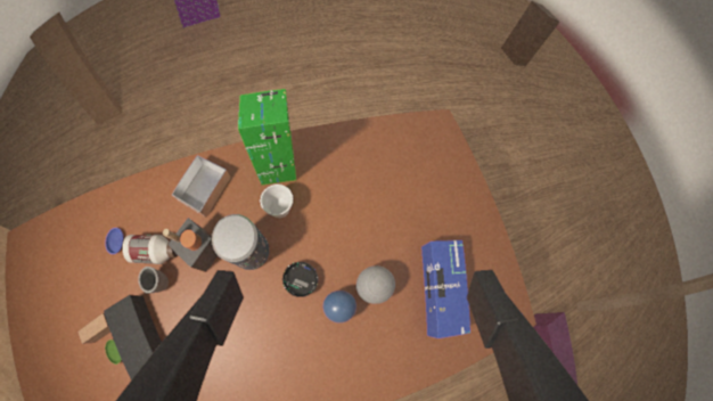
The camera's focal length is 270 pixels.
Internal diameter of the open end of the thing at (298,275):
61 mm
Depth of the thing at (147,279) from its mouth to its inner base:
44 mm
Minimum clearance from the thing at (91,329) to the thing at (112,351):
15 mm
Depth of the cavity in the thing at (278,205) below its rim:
40 mm
